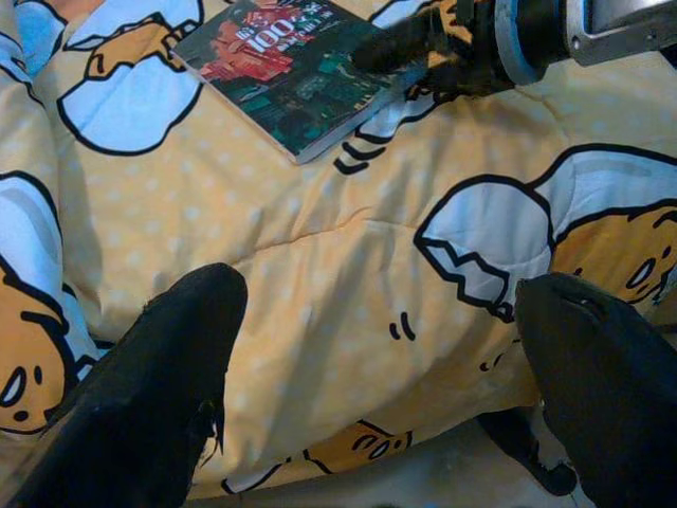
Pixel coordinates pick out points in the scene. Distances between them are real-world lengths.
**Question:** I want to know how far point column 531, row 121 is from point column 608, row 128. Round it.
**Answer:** about 0.06 m

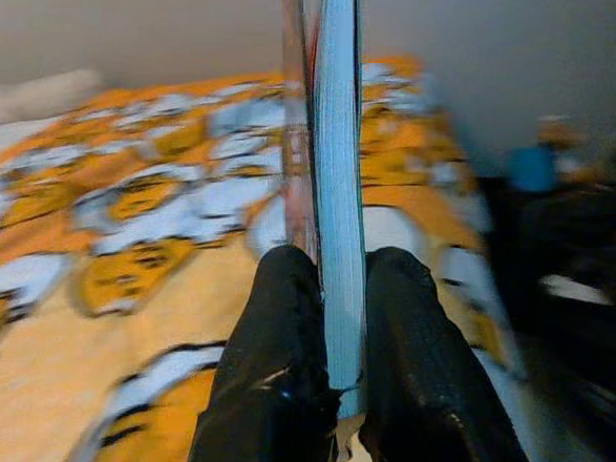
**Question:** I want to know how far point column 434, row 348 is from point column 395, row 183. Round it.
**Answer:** about 0.46 m

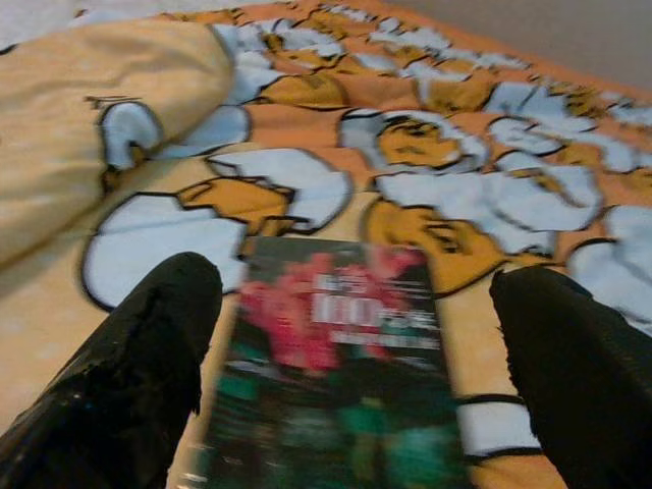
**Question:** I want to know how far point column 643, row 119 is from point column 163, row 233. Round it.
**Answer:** about 0.89 m

